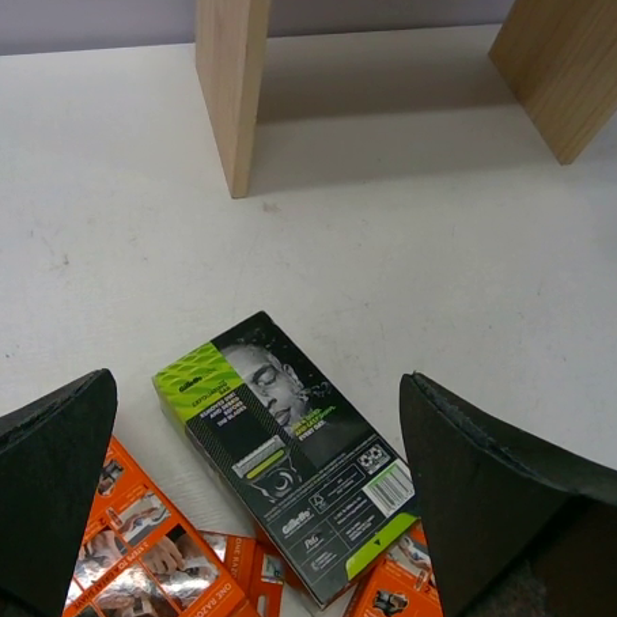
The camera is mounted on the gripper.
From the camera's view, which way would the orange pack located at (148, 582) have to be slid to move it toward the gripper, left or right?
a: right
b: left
a
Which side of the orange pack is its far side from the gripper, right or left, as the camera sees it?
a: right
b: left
b
